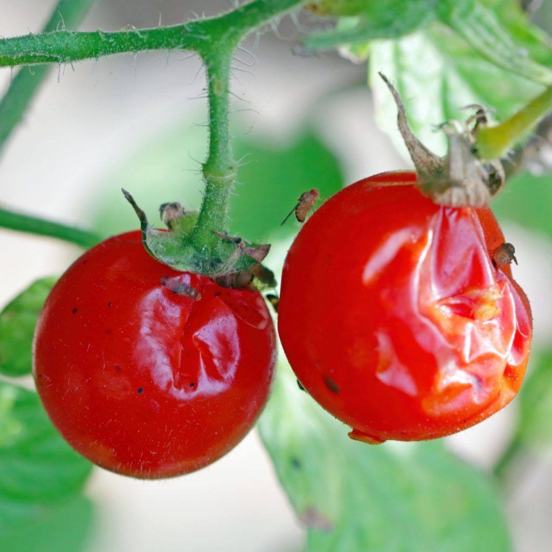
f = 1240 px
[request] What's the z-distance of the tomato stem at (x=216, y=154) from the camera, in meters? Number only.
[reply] 0.119
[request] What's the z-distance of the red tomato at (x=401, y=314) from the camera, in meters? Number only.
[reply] 0.106
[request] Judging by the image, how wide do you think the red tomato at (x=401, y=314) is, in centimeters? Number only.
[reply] 2.3
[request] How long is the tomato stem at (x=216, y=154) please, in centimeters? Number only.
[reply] 1.9
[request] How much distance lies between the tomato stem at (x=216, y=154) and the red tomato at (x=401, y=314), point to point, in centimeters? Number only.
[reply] 2.6
